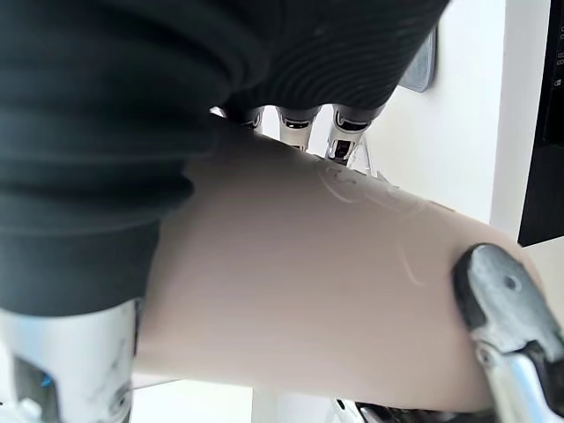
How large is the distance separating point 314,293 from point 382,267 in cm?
2.3

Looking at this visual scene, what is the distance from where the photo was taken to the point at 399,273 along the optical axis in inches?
3.40

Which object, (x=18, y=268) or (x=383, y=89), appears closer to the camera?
(x=18, y=268)

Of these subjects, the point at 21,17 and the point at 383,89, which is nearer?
the point at 21,17

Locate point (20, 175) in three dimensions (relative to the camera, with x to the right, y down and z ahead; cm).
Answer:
(-3.9, -0.8, 4.3)

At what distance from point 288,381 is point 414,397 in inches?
1.96

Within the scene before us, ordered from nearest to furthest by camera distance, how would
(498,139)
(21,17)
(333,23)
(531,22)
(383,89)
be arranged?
(21,17) < (333,23) < (383,89) < (531,22) < (498,139)

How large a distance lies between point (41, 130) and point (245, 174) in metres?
0.06

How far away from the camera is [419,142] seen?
481mm

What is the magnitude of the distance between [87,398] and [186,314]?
2.8cm

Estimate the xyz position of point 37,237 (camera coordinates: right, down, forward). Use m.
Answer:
(-0.040, 0.002, 0.048)

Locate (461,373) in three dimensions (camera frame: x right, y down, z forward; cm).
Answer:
(6.9, 5.3, 10.0)

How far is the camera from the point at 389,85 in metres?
0.08

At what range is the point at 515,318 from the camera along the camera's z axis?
91 mm

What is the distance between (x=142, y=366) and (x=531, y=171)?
1.564 feet

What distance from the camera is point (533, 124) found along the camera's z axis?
0.28 meters

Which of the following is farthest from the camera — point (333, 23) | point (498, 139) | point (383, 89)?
point (498, 139)

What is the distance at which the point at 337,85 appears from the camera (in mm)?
77

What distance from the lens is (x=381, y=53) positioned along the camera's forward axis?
0.215ft

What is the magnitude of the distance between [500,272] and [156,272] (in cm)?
10.0

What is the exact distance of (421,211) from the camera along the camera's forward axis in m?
0.09

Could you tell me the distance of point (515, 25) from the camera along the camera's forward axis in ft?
0.78
